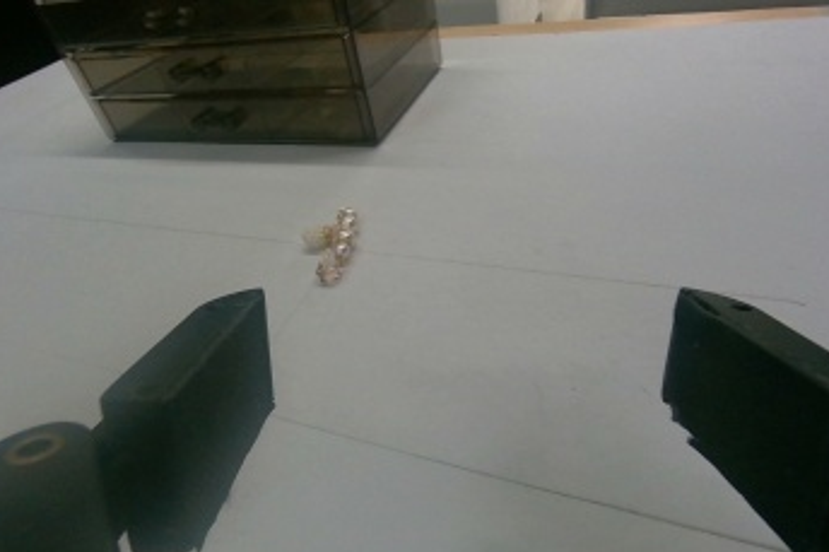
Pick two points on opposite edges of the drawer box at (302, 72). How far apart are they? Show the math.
Actual size ≈ 26.0 cm
Edge pixels: (73, 72), (434, 72)
Size in pixels = 434 - 73 = 361 px
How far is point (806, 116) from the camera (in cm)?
27.1
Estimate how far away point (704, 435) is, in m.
0.088
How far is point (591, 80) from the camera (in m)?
0.348
